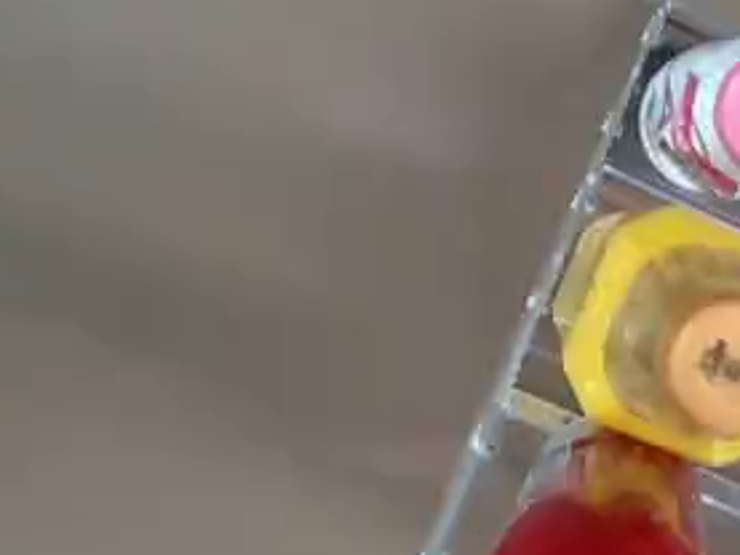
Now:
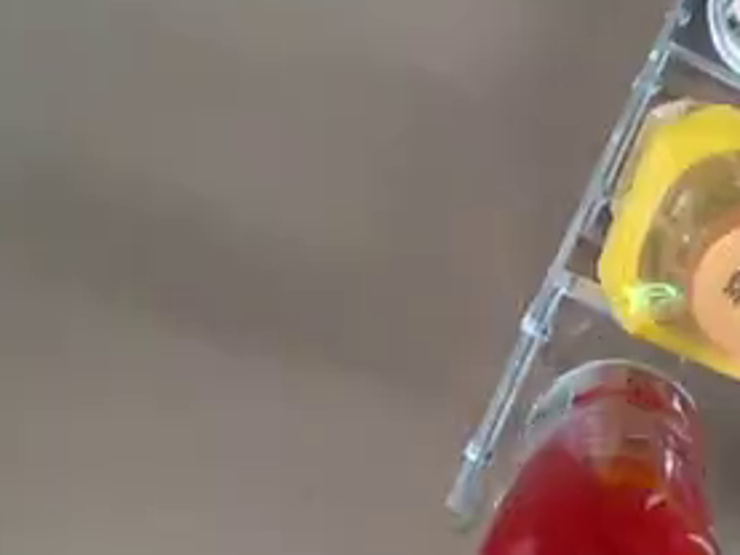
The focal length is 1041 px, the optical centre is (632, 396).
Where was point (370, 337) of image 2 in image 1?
[315, 432]
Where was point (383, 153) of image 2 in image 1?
[329, 255]
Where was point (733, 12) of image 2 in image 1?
[664, 137]
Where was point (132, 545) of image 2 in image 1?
out of view
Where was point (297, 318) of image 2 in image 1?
[243, 414]
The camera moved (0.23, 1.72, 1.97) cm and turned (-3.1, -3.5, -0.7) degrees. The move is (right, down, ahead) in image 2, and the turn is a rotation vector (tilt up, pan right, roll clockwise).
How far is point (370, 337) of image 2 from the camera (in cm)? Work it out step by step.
Match in image 1: (315, 432)
Lens distortion: small
Corrected for the turn = (315, 432) rotated by (3.1, 3.5, 0.7) degrees = (383, 372)
Shift in y = 372 - 337 = 35 px
Pixels from centre = 372 - 396 = -24 px
Depth = (focal length · move down - pixels from centre · move ahead) / shift = (1041 · 1.72 - (-24) · 1.97) / 35 = (1790.52 - (-47.28)) / 35 = 1837.8 / 35 = 52.5 cm
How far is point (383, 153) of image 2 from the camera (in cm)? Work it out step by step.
Match in image 1: (329, 255)
Lens distortion: small
Corrected for the turn = (329, 255) rotated by (3.1, 3.5, 0.7) degrees = (397, 197)
Shift in y = 197 - 153 = 44 px
Pixels from centre = 197 - 396 = -199 px
Depth = (focal length · move down - pixels from centre · move ahead) / shift = (1041 · 1.72 - (-199) · 1.97) / 44 = (1790.52 - (-392.03)) / 44 = 2182.55 / 44 = 49.6 cm
